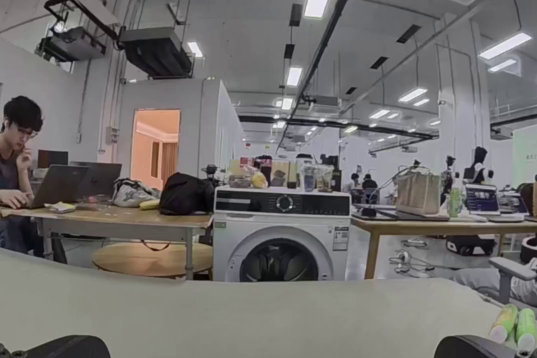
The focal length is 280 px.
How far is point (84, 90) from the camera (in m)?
4.971
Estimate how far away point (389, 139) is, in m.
7.647
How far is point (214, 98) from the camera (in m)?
5.982
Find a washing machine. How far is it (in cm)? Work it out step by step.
Location: (277, 233)
Edges: (213, 234), (348, 235)
Apparent size = √((348 - 213)² + (235 - 234)²) = 135 px
True size ≈ 57.6 cm
Depth = focal length · true size / apparent size = 280 · 57.6 / 135 = 119.5 cm
